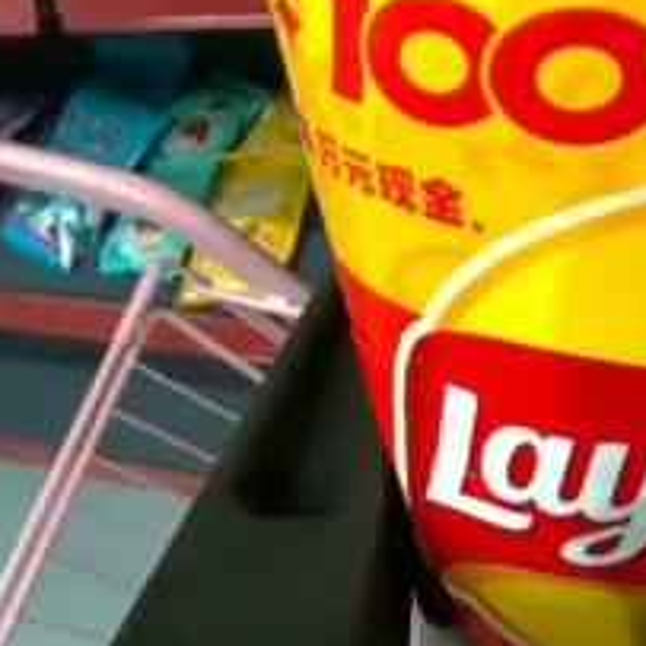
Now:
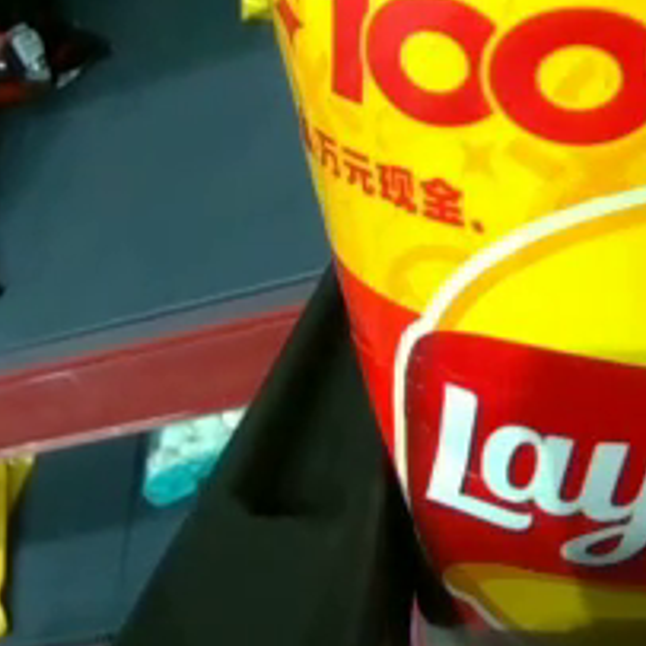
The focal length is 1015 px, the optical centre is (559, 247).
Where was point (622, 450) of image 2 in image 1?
moved
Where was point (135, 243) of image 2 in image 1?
out of view
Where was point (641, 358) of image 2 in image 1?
moved
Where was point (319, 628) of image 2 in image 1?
on the gripper
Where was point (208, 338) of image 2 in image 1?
out of view
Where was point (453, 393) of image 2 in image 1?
on the gripper
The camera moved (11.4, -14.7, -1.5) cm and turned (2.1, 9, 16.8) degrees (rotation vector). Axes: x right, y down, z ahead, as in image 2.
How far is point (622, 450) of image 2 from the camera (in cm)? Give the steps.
Same point in image 1: it moved, so can't triangulate
Depth by eye ~ 6.7 cm
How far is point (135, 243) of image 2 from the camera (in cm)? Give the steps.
Same point in image 1: out of view, so can't triangulate
Depth by eye ~ 40.4 cm
